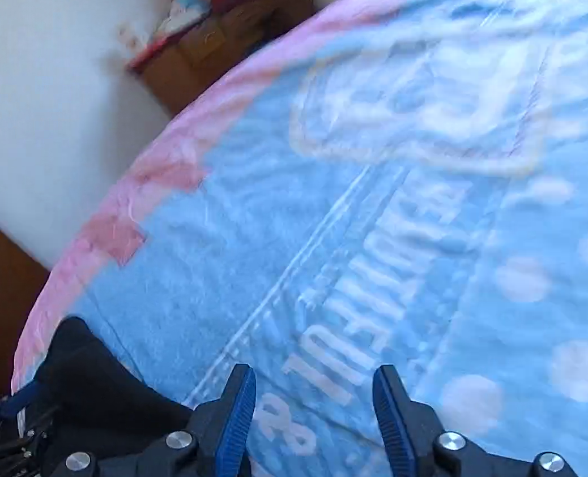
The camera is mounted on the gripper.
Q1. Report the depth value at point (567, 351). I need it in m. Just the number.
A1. 0.122

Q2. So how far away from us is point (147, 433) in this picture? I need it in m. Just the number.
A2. 0.193

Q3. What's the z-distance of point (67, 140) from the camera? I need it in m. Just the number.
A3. 1.750

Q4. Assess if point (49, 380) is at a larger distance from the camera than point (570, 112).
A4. yes

